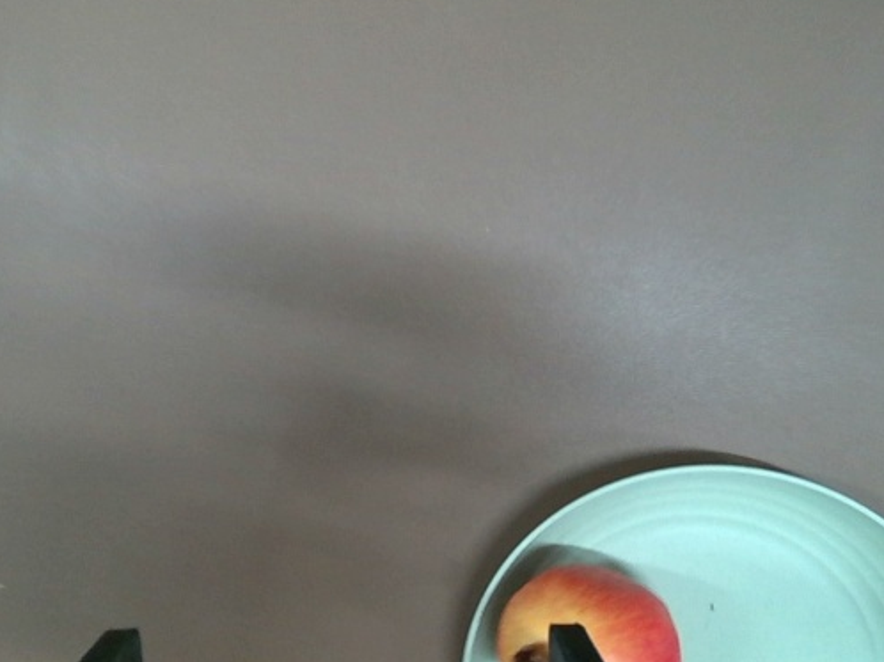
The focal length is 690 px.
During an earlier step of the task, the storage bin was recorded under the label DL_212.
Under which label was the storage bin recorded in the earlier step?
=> DL_212
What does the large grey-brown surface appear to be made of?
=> It appears to be made of a smooth material with a slight sheen, possibly laminate.
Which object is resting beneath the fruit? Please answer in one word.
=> Plate
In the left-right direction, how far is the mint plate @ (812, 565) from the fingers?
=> 0.207 m to the right
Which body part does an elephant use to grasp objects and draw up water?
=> An elephant uses its trunk to grasp objects and draw up water.
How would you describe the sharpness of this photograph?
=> Slightly soft and blurry
